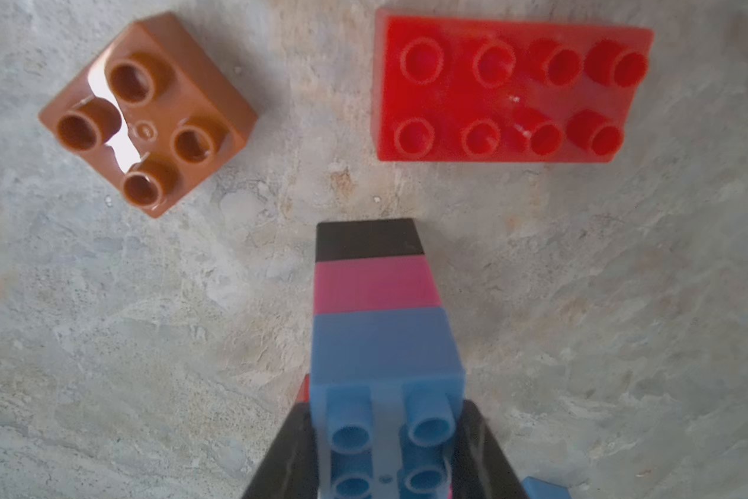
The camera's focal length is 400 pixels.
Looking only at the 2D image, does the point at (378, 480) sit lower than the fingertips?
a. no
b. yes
b.
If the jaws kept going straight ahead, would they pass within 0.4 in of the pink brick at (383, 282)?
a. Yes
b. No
b.
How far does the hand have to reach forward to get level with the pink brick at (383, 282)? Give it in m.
0.021 m
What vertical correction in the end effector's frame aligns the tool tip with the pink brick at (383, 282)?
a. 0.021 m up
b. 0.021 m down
a.
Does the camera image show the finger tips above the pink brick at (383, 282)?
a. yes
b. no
b.
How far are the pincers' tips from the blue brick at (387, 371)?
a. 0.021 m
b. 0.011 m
a.
